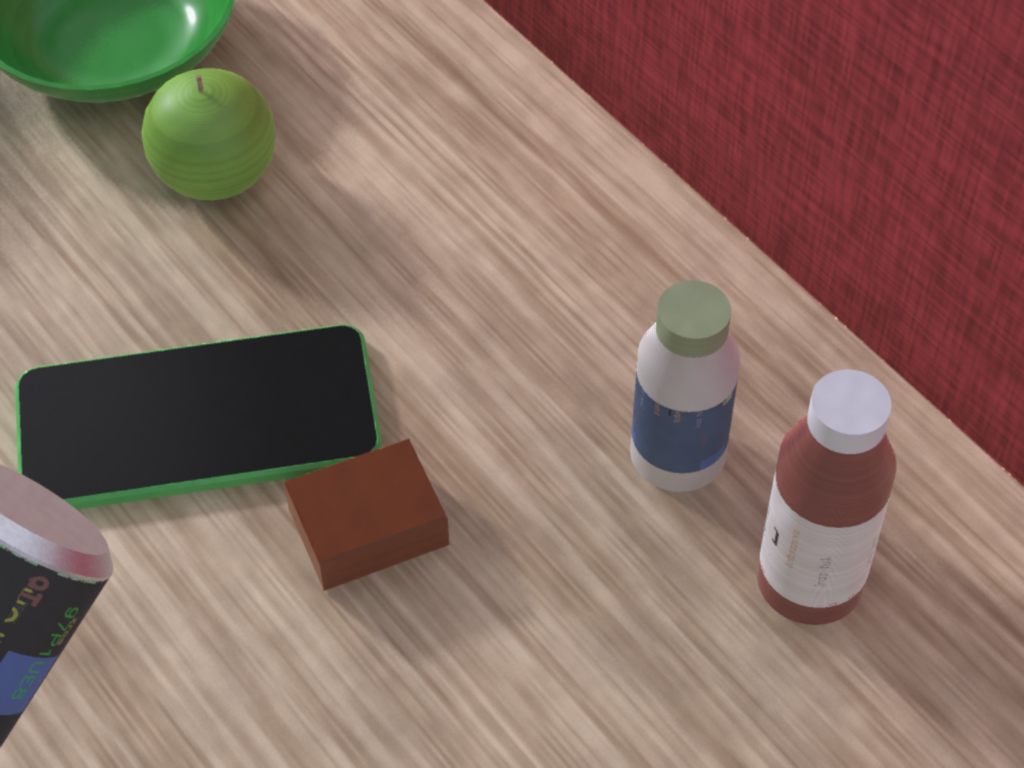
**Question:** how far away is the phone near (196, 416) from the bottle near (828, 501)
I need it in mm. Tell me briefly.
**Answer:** approx 295 millimeters

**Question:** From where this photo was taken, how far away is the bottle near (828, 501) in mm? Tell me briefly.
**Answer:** Depth: 774 millimeters.

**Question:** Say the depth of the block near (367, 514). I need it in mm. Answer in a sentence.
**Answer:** The depth is 854 millimeters.

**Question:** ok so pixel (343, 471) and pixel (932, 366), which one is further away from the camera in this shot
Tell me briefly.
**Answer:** Probably pixel (932, 366).

